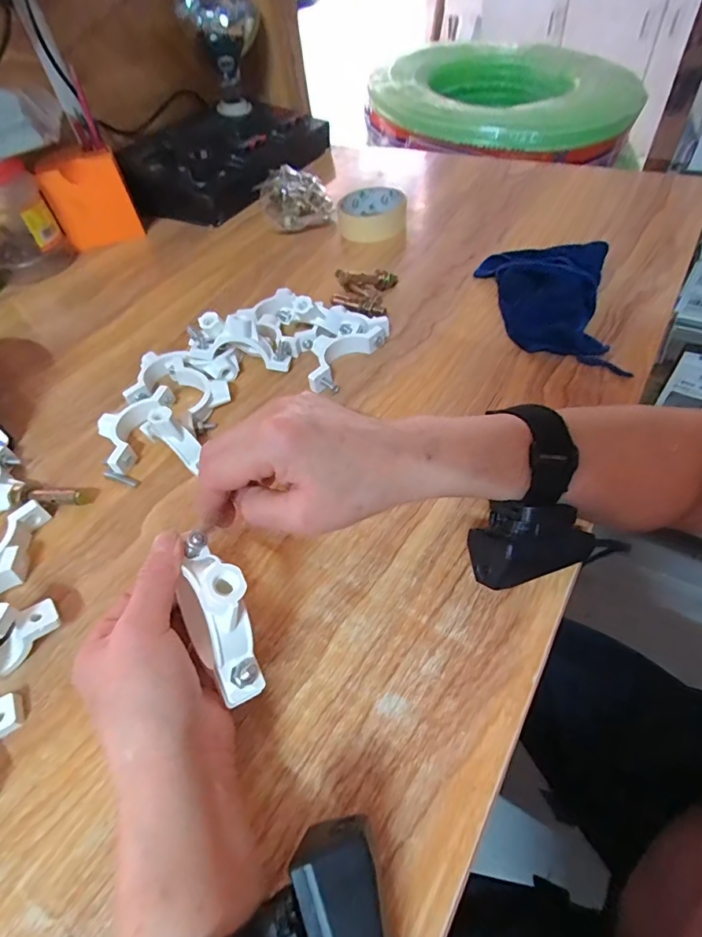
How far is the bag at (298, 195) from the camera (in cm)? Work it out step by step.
Endpoints: (260, 200), (332, 200)
Real size ~ 9.9 cm
Apparent size = 332 - 260 = 72 px
Focal length ~ 460 px
Distance from the camera = focal length * real size / apparent size = 460 * 9.9 / 72 = 63.2 cm
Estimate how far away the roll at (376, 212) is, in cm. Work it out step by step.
Endpoints: (336, 212), (406, 212)
Real size ~ 8.9 cm
Apparent size = 406 - 336 = 70 px
Distance from the camera = focal length * real size / apparent size = 460 * 8.9 / 70 = 58.5 cm
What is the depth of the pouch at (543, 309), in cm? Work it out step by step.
Endpoints: (474, 272), (632, 375)
Real size ~ 17.7 cm
Apparent size = sqrt((632 - 474)**2 + (375 - 272)**2) = 189 px
Distance from the camera = focal length * real size / apparent size = 460 * 17.7 / 189 = 43.1 cm
